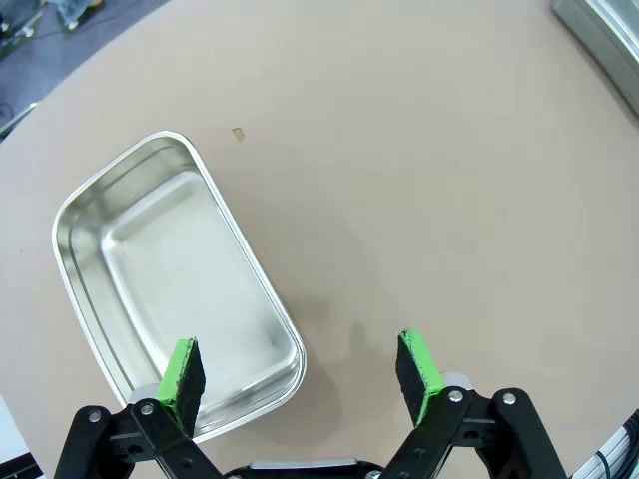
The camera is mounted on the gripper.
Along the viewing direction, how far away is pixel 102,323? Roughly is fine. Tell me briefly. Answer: Roughly 22 centimetres from the viewpoint.
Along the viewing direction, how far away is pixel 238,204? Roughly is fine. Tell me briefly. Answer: Roughly 26 centimetres from the viewpoint.
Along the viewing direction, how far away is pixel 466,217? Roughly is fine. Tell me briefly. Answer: Roughly 25 centimetres from the viewpoint.
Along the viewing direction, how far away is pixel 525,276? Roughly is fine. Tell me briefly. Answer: Roughly 24 centimetres from the viewpoint.
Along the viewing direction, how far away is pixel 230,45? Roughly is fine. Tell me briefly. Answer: Roughly 28 centimetres from the viewpoint.
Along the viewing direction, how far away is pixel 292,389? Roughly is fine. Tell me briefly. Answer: Roughly 21 centimetres from the viewpoint.
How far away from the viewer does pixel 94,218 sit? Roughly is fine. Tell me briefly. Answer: Looks like 24 centimetres.
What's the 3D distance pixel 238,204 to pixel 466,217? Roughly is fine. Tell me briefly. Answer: About 17 centimetres, straight-line.
